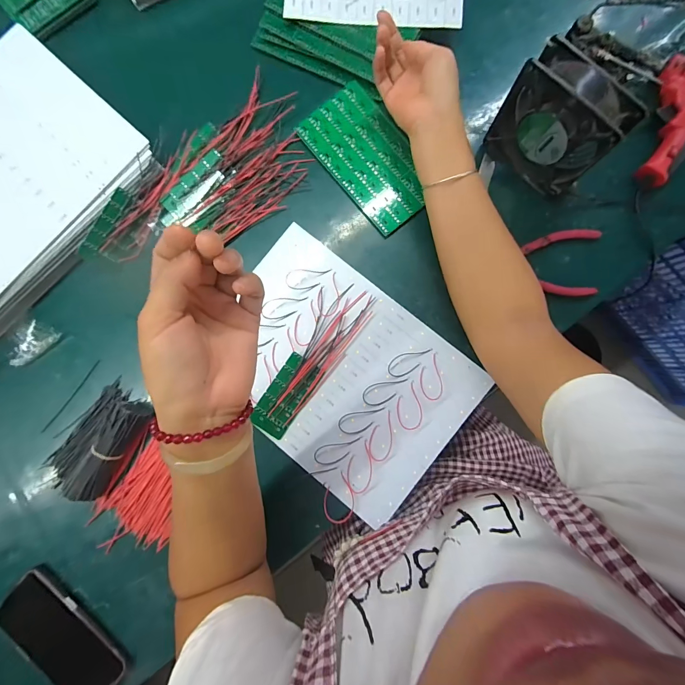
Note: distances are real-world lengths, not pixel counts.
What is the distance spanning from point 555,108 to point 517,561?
43.8 cm

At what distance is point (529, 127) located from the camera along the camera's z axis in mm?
378

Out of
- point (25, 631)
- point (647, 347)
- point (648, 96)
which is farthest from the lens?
point (647, 347)

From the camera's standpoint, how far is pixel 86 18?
1.498 ft

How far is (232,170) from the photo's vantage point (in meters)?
0.440

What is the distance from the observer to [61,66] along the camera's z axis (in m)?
0.414

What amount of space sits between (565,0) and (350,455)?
0.676 metres

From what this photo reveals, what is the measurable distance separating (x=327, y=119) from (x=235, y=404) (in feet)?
1.327

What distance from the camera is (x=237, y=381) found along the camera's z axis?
0.223 metres

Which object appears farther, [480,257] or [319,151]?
[319,151]

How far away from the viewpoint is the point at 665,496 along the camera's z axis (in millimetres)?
187

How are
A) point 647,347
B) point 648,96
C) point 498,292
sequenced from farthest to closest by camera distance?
point 647,347 → point 648,96 → point 498,292

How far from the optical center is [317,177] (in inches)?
17.31

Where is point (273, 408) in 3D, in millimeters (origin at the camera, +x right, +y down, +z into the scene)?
(-84, 80, 406)

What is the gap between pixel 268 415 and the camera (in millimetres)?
404

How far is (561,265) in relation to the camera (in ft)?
1.387

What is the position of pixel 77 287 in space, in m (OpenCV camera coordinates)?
(-0.335, -0.070, 0.423)

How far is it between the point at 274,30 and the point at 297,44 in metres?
0.035

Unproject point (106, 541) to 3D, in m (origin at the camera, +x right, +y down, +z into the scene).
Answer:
(-0.281, 0.237, 0.397)

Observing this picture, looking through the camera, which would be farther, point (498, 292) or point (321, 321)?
point (321, 321)

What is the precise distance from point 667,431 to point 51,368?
2.042 ft

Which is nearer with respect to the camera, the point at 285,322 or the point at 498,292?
the point at 498,292

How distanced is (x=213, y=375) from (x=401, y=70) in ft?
1.354
